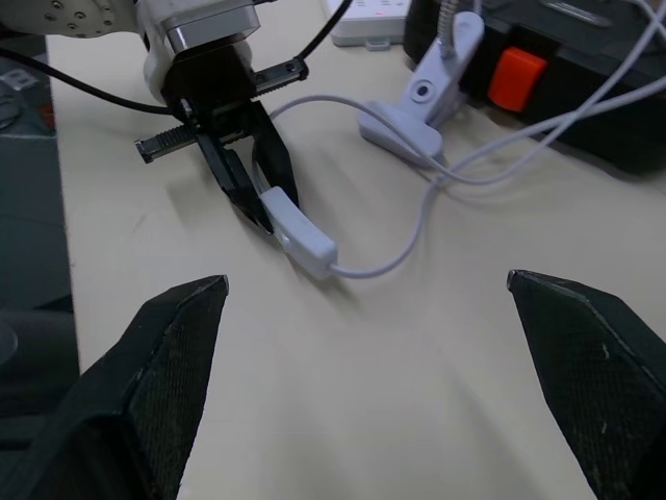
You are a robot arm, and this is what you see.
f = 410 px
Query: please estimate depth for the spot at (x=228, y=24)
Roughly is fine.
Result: 8 inches
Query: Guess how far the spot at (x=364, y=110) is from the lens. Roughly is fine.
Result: 12 inches
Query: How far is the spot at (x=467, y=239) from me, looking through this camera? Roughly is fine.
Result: 11 inches
